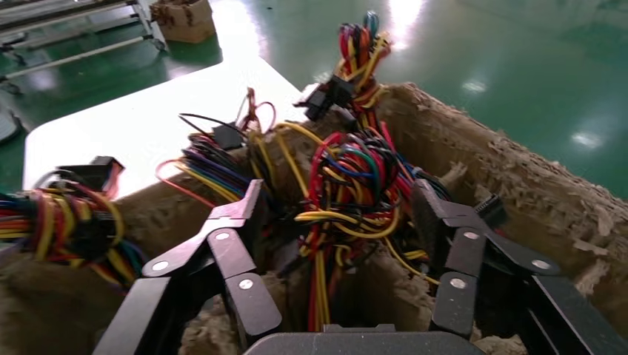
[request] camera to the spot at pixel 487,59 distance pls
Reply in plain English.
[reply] It's about 6.8 ft away.
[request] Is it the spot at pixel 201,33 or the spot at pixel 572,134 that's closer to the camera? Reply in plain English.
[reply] Closer: the spot at pixel 572,134
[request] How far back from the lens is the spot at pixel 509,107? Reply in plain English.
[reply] Depth: 5.8 ft.
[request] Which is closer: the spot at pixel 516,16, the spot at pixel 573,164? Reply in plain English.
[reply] The spot at pixel 573,164 sits closer.
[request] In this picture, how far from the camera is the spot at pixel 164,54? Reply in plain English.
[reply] Estimated at 8.1 ft.
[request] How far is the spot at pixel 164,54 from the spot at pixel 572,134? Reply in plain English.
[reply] Roughly 8.9 ft.
